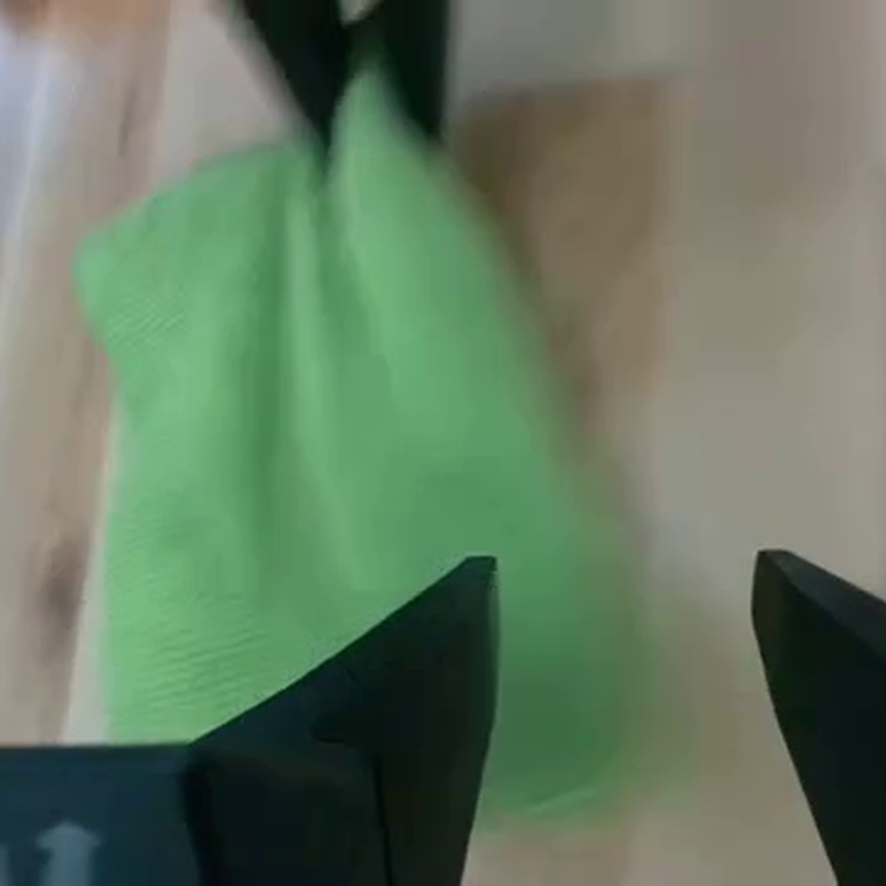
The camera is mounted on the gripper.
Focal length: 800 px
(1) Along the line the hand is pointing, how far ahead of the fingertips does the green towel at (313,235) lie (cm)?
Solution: 10.5 cm
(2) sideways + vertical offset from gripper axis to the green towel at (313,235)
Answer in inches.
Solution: 2.7 in left and 1.5 in up
